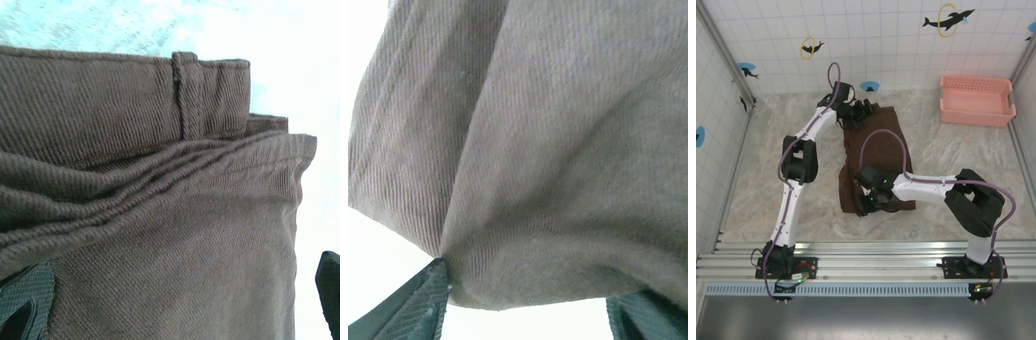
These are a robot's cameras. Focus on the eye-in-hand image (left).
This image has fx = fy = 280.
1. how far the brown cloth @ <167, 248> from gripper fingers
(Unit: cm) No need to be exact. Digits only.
3
